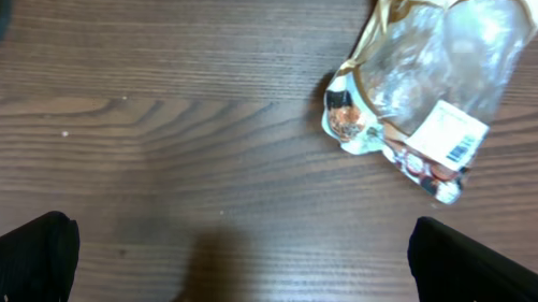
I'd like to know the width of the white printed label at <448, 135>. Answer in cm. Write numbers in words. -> four centimetres
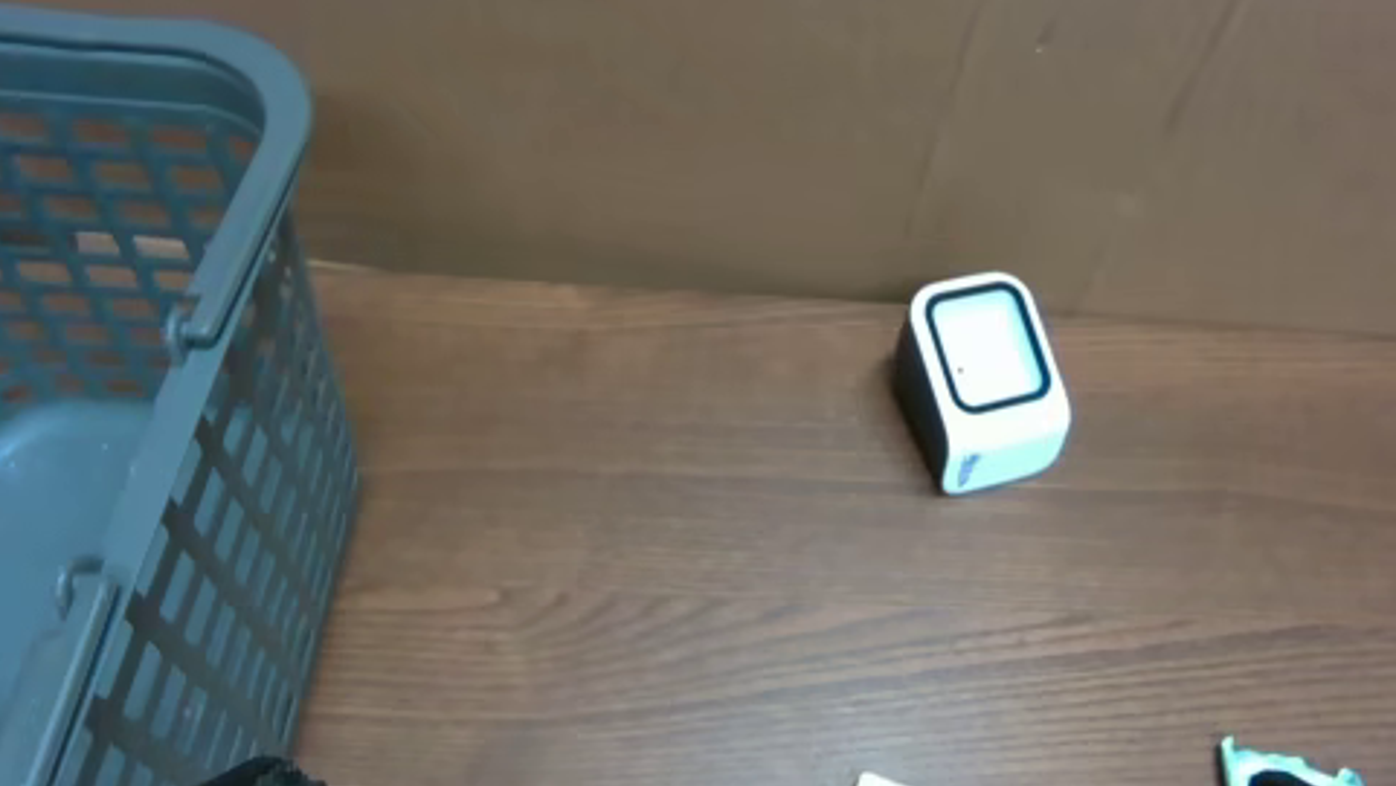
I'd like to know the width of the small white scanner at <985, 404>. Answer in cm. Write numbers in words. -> ten centimetres
